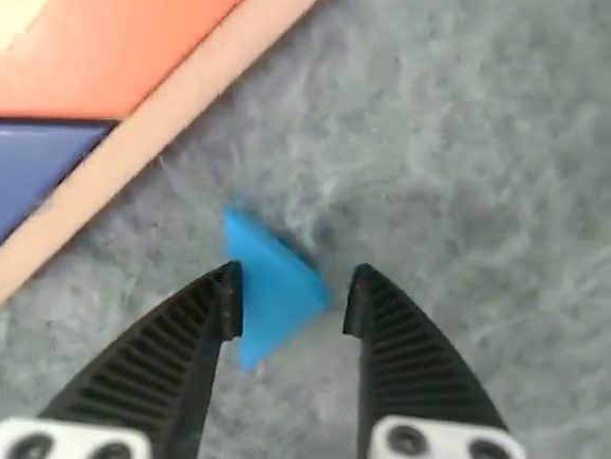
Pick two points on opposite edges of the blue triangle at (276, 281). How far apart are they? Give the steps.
Real span ≈ 2.0 cm
Endpoints: (242, 286), (320, 276)
Span in the image = √((320 - 242)² + (286 - 276)²) = 79 px
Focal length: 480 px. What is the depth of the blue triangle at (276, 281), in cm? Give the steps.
Distance = focal length × real span / span in the image = 480 × 2.0 / 79 = 12.2 cm
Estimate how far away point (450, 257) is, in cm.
12.9
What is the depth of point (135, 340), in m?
0.095
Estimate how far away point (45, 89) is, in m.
0.099
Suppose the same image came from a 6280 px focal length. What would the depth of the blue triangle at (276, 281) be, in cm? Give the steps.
Distance = focal length × real span / span in the image = 6280 × 2.0 / 79 = 159.0 cm
